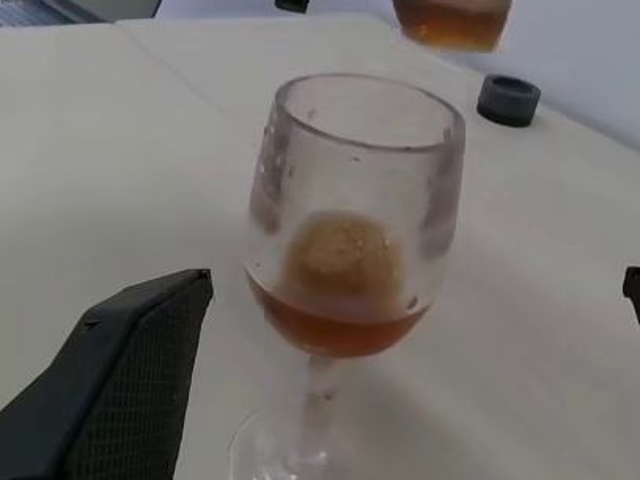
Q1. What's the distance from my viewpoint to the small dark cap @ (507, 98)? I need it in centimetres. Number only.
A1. 63.4

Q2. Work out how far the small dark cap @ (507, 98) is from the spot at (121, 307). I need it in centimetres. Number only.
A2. 61.5

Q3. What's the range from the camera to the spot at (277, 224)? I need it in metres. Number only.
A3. 0.185

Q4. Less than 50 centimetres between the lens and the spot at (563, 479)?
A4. yep

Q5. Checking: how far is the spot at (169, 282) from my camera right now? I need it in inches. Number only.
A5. 3.7

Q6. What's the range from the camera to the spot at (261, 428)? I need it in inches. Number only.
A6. 11.6

